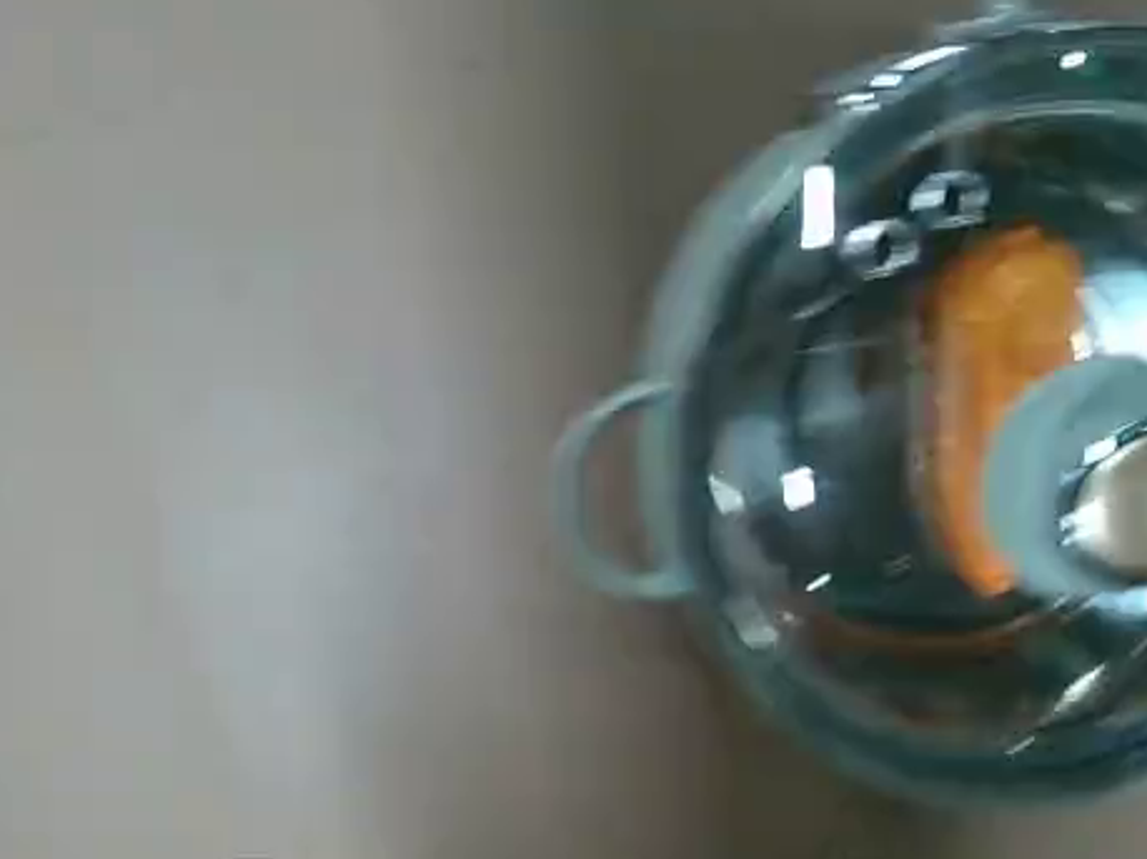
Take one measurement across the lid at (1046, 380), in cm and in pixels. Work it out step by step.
Actual size ≈ 24.2 cm
Endpoints: (1037, 790), (1054, 24)
Size in the image = √((1054 − 1037)² + (790 − 24)²) = 766 px
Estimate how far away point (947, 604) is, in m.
0.39
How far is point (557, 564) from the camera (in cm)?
44.0
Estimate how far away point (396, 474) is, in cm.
42.6
